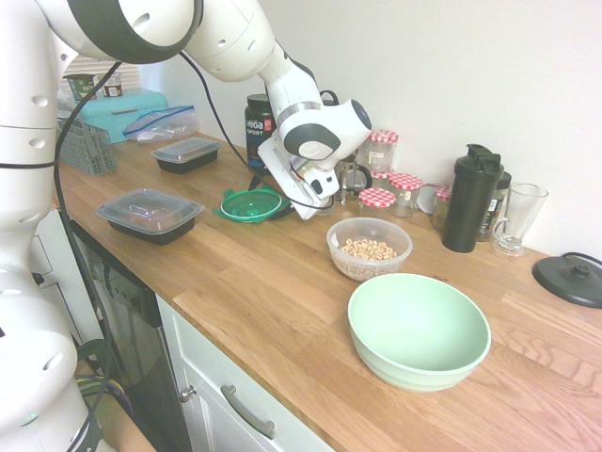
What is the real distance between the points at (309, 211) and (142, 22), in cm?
55.4
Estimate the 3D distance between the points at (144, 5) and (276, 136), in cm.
52.7
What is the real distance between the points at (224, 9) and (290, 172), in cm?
43.2
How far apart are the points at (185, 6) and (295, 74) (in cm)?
38.4
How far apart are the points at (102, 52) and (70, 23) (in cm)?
2.9
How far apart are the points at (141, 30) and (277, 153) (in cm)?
53.0
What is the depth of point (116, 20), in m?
0.273
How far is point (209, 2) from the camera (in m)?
0.382
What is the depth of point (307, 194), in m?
0.800
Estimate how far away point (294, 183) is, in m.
0.807
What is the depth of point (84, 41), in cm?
31.1
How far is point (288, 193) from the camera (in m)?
0.825
